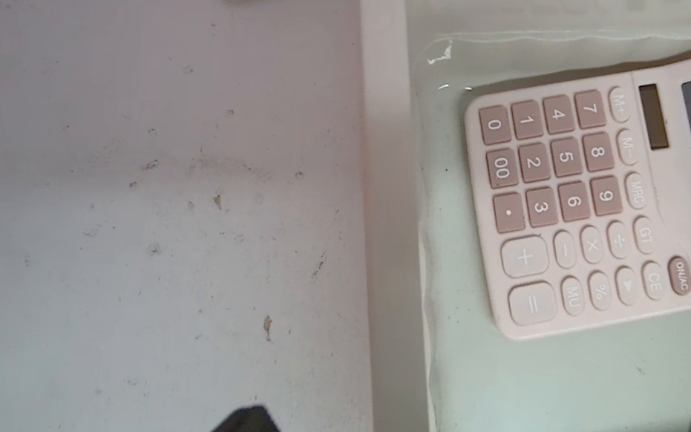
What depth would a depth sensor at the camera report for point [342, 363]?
Somewhere near 26cm.
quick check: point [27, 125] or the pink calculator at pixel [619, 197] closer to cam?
I'd say the pink calculator at pixel [619, 197].
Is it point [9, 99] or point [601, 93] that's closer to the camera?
Point [601, 93], it seems.
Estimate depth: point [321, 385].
That's 26cm.
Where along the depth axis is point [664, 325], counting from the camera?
Maybe 24cm.
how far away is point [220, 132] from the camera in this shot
About 27cm from the camera.
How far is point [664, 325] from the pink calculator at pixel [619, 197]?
approx 7cm
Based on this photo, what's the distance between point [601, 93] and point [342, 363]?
~18cm
